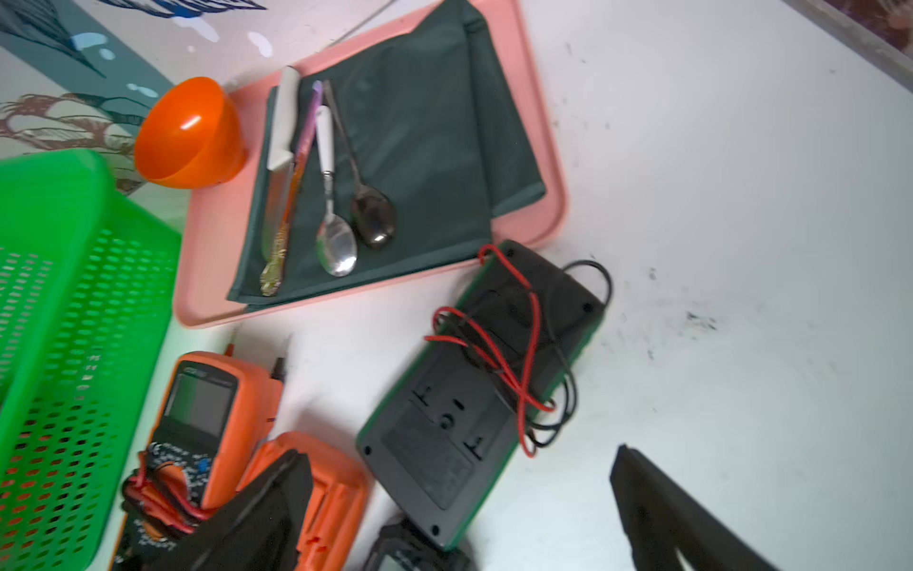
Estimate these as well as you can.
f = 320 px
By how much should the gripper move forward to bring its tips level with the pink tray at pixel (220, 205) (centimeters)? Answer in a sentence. Along the gripper's pointing direction, the pink tray at pixel (220, 205) lies ahead of the fingertips by 28.2 cm.
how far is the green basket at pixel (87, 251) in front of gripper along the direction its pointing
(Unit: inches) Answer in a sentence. The gripper's remaining advance to be level with the green basket at pixel (87, 251) is 6.3 in.
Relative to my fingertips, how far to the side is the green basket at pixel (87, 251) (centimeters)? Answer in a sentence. The left/right gap between the gripper fingers and the green basket at pixel (87, 251) measures 28.2 cm to the left.
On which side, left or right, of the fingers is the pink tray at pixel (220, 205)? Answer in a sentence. Aligning the TCP with the pink tray at pixel (220, 205) requires a shift to the left.
